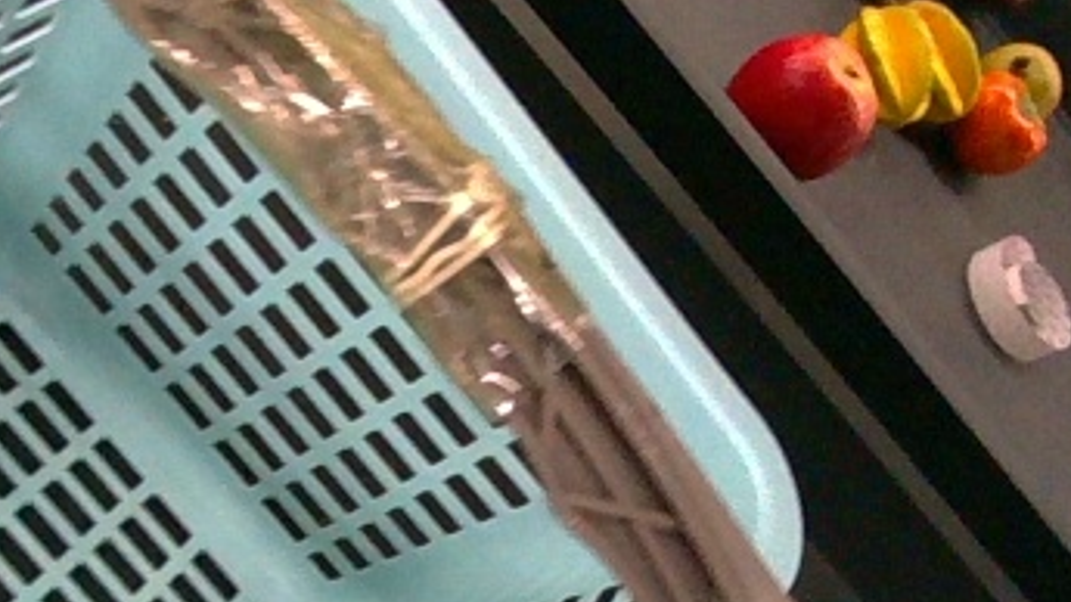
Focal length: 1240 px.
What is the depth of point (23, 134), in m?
0.432
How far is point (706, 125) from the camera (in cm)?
73.4
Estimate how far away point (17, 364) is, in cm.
45.7
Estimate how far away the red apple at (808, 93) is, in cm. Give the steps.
True span ≈ 9.5 cm
Opposite edges: (770, 45), (855, 151)
Span in pixels = sqrt((855 - 770)^2 + (151 - 45)^2) = 136 px
Distance from the camera = focal length * true span / span in pixels = 1240 * 9.5 / 136 = 86.6 cm
